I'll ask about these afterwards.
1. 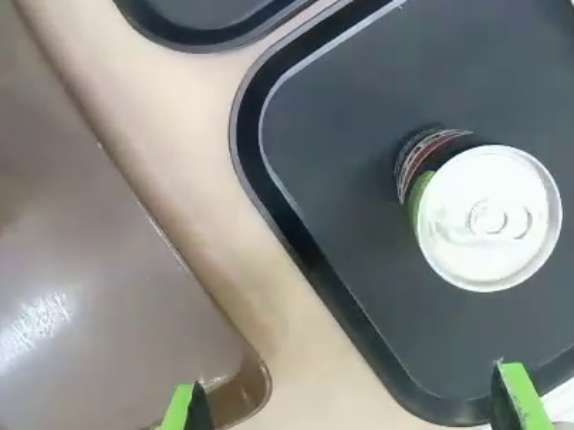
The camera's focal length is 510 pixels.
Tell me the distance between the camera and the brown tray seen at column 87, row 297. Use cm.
32.3 cm
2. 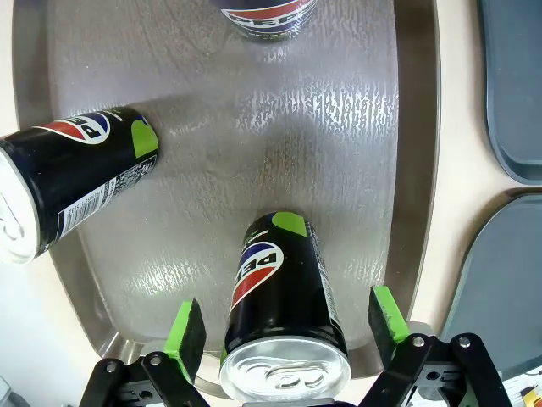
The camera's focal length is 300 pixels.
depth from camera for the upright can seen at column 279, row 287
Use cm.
12.1 cm
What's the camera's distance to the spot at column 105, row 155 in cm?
12.6 cm
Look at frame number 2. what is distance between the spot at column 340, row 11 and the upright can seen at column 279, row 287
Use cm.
16.2 cm
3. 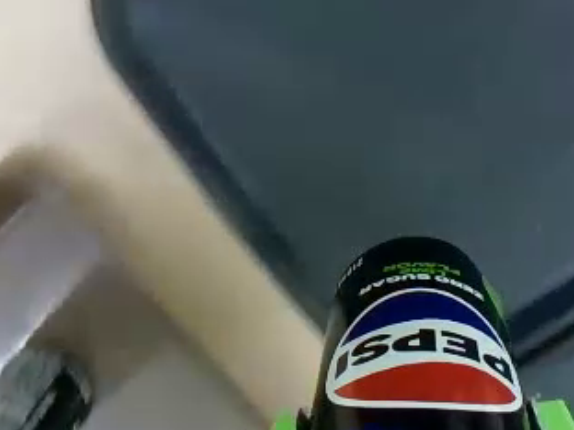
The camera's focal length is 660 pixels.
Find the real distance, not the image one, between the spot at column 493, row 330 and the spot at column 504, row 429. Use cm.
4.1 cm
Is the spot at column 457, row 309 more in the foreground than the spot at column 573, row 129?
Yep
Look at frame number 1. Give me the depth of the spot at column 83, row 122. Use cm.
29.2 cm
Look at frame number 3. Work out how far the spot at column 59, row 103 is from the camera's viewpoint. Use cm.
29.4 cm
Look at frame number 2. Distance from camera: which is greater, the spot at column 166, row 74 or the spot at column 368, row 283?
The spot at column 368, row 283
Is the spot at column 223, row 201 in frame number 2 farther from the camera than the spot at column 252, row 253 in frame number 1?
Nope
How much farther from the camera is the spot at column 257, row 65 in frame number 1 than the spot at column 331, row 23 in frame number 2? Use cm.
11.9 cm
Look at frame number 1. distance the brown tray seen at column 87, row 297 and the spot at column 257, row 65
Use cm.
18.5 cm
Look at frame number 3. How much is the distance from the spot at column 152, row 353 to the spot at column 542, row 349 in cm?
19.6 cm
